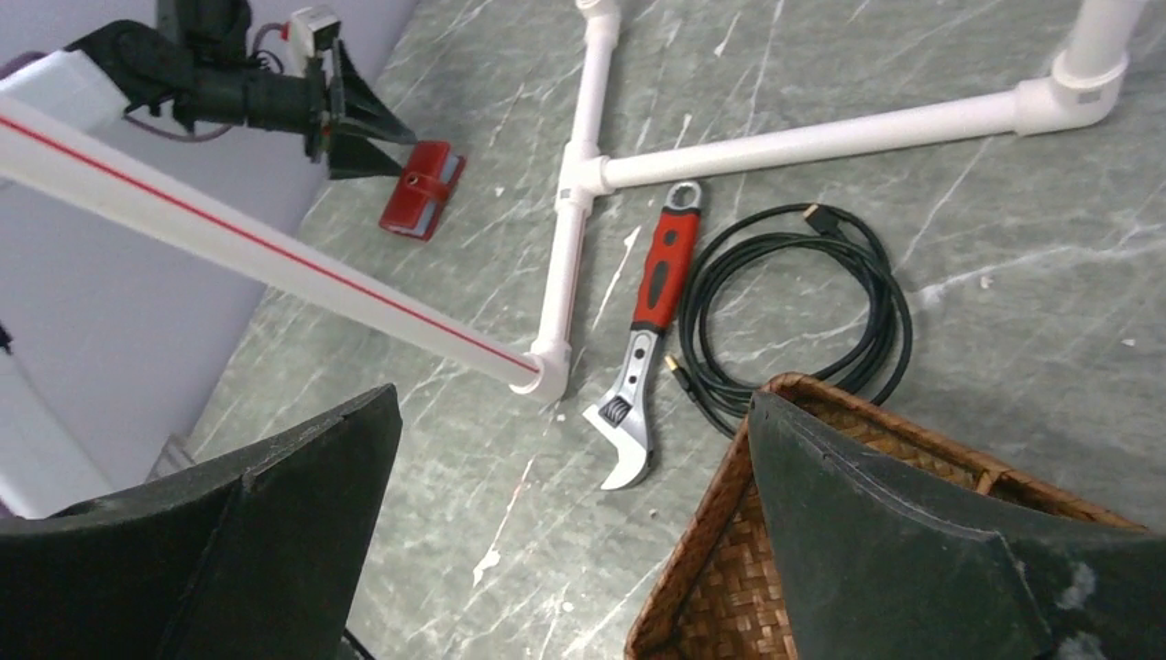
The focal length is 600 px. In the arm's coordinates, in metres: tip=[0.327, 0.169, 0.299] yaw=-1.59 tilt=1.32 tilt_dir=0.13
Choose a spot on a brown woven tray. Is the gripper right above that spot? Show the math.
Brown woven tray: at (714, 615)
Where the gripper would land: (810, 512)
Error right in the picture ≈ -0.065 m
Error up in the picture ≈ -0.060 m
Picture right, in the arm's axes = (cos(yaw), sin(yaw)) = (cos(-1.59), sin(-1.59)) = (-0.019, -1.000)
Picture up, in the arm's axes = (-sin(yaw), cos(yaw)) = (1.000, -0.019)
Move = error right × picture right + error up × picture up = -0.065 × (-0.019, -1.000) + (-0.060) × (1.000, -0.019) = (-0.059, 0.066) m
Goal = tip + move = (0.327, 0.169) + (-0.059, 0.066) = (0.268, 0.235) m
Length of the move = √((-0.059)² + 0.066²) = 0.089 m
Lined up (within 0.02 m)? 0.089 ≥ 0.02, so no
